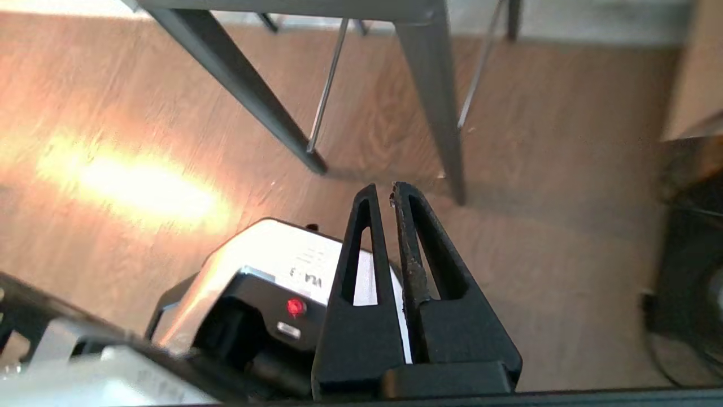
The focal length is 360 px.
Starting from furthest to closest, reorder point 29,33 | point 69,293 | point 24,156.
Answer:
point 29,33
point 24,156
point 69,293

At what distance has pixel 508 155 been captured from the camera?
81.4 cm

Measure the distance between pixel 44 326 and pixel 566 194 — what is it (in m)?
0.87

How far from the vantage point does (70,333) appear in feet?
1.26

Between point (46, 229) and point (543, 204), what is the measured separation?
153.0 cm

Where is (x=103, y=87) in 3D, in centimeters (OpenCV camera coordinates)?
(-98.0, -43.9, 135.9)

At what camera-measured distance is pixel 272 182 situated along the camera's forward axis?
0.99 m

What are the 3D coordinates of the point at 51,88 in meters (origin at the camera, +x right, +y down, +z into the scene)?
(-1.267, -0.469, 1.466)

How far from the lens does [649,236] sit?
690 mm

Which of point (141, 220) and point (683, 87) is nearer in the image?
point (683, 87)

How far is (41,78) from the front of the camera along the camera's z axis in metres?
1.51

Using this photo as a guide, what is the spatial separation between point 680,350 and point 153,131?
145.1cm

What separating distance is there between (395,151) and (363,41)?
36.0cm

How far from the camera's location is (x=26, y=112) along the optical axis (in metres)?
1.47

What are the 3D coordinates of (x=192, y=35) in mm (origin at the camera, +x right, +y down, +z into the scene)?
(-231, -227, 487)

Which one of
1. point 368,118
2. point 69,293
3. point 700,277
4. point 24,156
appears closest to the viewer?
point 700,277

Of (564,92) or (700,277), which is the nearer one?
(700,277)

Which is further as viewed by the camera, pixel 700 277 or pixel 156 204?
pixel 156 204

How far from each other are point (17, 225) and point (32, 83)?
652mm

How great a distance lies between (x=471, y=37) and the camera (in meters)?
0.93

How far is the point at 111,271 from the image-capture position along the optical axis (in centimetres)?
108.5

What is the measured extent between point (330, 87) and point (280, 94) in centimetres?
16.3

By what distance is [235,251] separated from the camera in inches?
24.58
